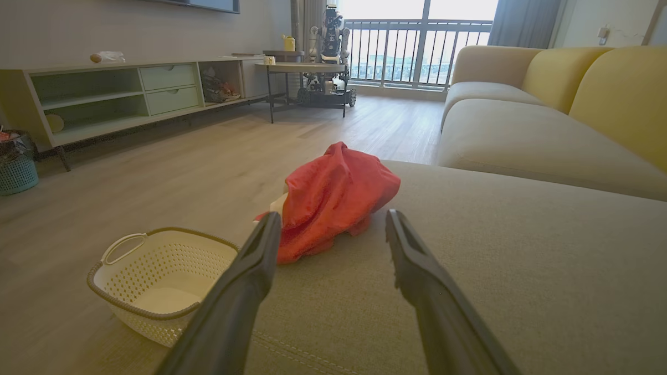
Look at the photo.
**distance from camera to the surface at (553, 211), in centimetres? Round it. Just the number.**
40

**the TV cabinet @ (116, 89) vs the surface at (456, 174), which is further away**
TV cabinet @ (116, 89)

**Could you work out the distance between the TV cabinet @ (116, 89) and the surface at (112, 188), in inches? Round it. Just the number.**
32

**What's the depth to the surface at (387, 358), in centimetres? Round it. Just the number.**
24

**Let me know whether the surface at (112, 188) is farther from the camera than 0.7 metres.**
Yes.

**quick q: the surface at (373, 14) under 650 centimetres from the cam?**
Yes.

